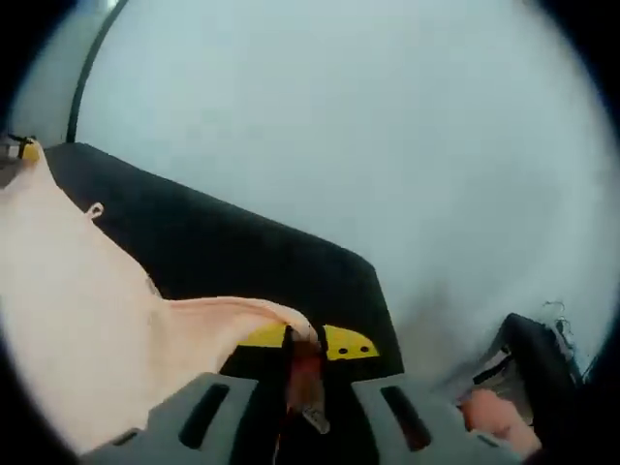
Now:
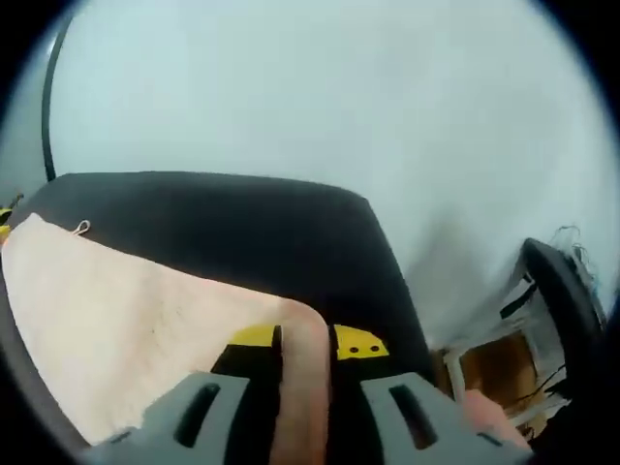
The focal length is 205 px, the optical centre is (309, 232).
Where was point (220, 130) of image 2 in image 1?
[257, 171]
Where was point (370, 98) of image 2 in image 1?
[398, 177]
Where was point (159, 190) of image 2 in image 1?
[187, 211]
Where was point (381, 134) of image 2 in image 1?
[399, 211]
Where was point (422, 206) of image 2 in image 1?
[419, 278]
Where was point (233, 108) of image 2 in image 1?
[276, 154]
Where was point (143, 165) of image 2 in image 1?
[170, 175]
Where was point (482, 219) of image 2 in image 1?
[470, 293]
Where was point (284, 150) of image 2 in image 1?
[312, 207]
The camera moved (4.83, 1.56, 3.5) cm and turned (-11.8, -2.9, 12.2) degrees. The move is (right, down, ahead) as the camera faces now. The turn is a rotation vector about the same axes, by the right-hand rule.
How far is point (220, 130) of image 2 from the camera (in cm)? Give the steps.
In image 1: (257, 171)
Lens distortion: too large to triangulate
Estimated depth ≈ 30.8 cm
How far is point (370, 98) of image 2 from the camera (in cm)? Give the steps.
In image 1: (398, 177)
Lens distortion: too large to triangulate
Estimated depth ≈ 26.5 cm
